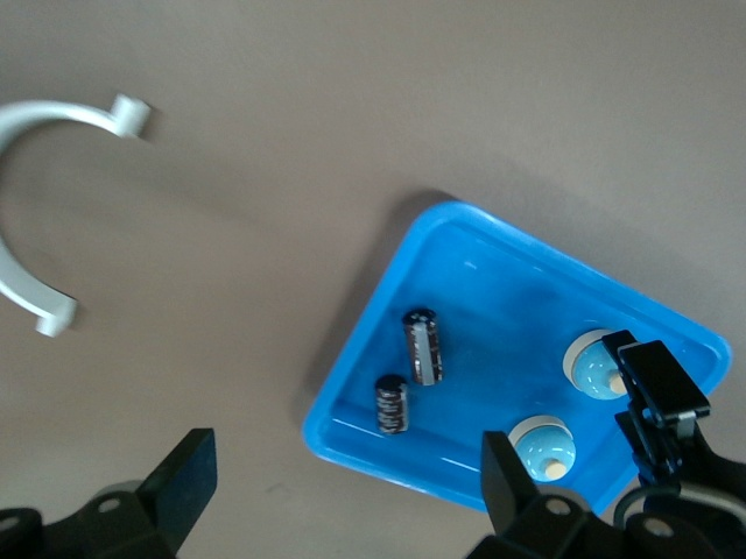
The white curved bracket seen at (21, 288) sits 32 centimetres from the gripper's fingertips.
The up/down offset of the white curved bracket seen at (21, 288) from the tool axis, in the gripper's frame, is 4 centimetres up.
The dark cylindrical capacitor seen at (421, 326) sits 21 centimetres from the gripper's fingertips.
